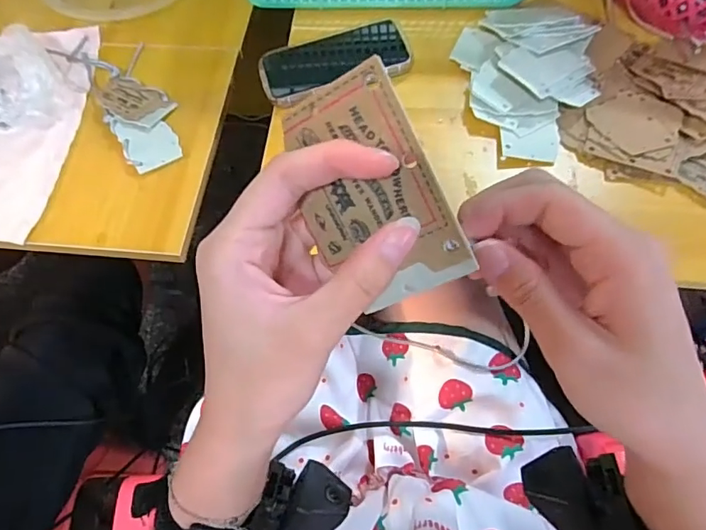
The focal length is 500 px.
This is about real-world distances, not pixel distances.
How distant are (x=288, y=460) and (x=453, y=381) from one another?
0.16 meters

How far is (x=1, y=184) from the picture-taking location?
54.6 centimetres

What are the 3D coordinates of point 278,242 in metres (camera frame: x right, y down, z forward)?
(-0.031, -0.008, 0.205)

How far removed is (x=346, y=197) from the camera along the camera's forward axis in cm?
19.6

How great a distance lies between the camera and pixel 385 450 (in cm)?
43.4

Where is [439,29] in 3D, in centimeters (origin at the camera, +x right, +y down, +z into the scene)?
(9.7, -26.3, 59.2)

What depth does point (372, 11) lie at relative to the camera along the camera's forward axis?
0.61m

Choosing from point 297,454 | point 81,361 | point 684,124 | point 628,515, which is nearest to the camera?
point 628,515

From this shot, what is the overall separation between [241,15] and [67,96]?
0.787 feet

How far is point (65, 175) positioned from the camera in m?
0.55

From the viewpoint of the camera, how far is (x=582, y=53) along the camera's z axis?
0.54 m

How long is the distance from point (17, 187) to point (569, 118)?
58.7cm

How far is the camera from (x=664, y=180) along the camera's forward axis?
47.3 cm

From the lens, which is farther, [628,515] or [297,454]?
[297,454]

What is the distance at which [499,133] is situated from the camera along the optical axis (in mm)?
504

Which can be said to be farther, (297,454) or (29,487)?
(29,487)

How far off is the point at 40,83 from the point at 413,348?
0.52 m

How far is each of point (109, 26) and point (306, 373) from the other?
669mm

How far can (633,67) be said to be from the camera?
1.776 ft

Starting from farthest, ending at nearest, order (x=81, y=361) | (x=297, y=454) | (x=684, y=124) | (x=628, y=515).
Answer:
(x=81, y=361), (x=684, y=124), (x=297, y=454), (x=628, y=515)

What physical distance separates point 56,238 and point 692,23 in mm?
678

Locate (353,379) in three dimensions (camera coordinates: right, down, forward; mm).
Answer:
(0, 117, 497)

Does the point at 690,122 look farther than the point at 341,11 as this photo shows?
No
